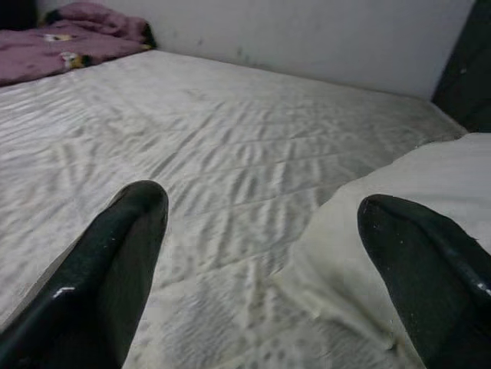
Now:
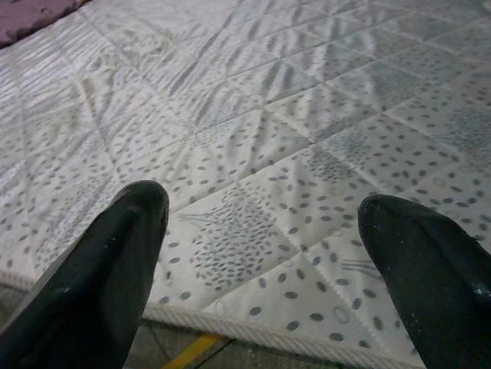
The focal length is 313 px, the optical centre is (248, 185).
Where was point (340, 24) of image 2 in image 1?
[295, 149]
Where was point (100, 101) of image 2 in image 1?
[80, 170]
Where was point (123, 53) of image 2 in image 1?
[107, 128]
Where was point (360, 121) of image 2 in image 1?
hidden
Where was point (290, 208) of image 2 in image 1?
[248, 304]
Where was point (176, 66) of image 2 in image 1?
[157, 153]
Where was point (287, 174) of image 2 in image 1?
[247, 273]
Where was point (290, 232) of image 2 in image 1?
[247, 326]
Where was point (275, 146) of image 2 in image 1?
[238, 246]
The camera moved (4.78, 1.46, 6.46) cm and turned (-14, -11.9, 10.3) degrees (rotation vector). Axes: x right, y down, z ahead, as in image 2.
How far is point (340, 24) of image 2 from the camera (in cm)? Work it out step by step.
Same point in image 1: (295, 149)
Lens distortion: small
With the camera's turn undone = (295, 149) rotated by (14, 11.9, -10.3) degrees = (354, 48)
Parallax in y = 48 - 24 = 24 px
Pixels from centre = 48 - 185 = -137 px
Depth = (focal length × move down - pixels from centre × move ahead) / parallax = (313 × 1.46 - (-137) × 6.46) / 24 = (456.98 - (-885.02)) / 24 = 1342 / 24 = 55.9 cm
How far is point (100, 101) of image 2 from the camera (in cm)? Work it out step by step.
Same point in image 1: (80, 170)
Lens distortion: small
With the camera's turn undone = (80, 170) rotated by (14, 11.9, -10.3) degrees = (146, 119)
Parallax in x = 146 - 100 = 46 px
Pixels from centre = 146 - 248 = -102 px
Depth = (focal length × move right - pixels from centre × move ahead) / parallax = (313 × 4.78 - (-102) × 6.46) / 46 = (1496.14 - (-658.92)) / 46 = 2155.06 / 46 = 46.8 cm
